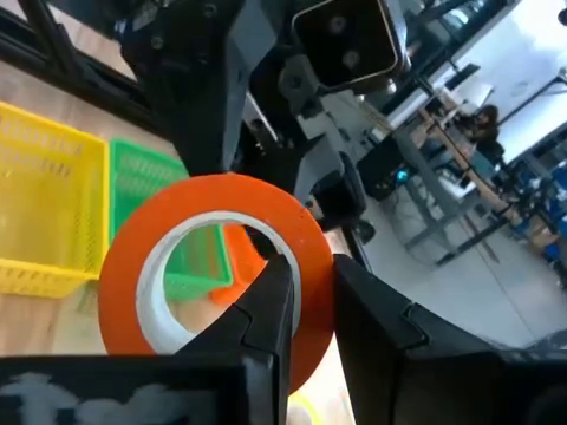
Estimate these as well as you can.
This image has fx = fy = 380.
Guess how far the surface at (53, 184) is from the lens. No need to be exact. 35 centimetres
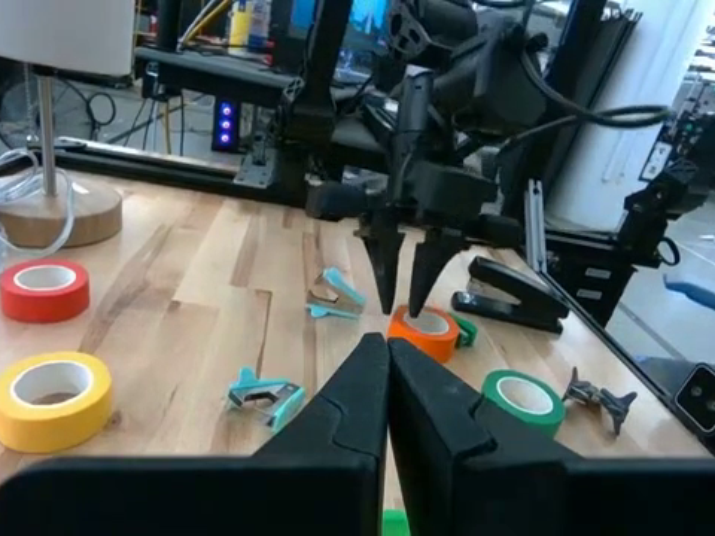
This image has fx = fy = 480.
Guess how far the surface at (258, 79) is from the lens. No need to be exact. 117 centimetres
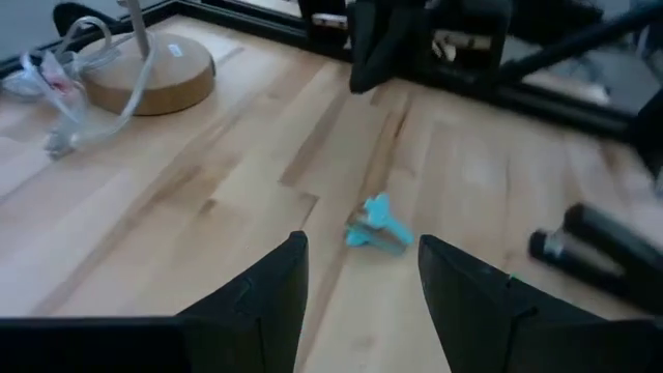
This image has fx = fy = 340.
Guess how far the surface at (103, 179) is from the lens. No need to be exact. 32 centimetres
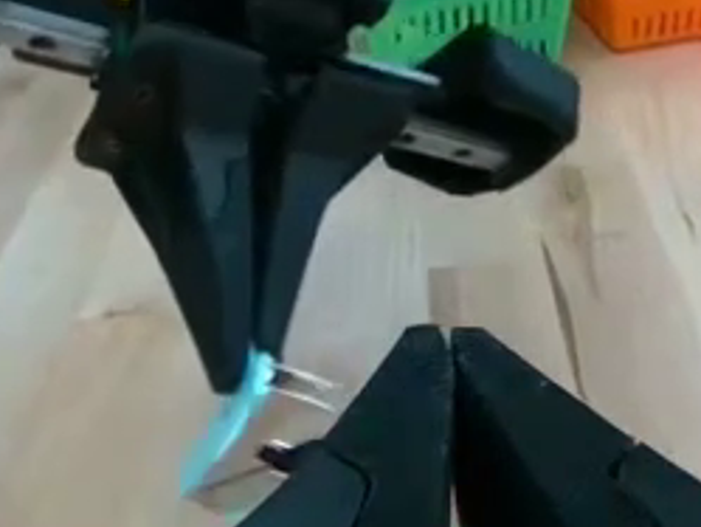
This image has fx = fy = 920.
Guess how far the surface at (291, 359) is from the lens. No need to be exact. 31 centimetres
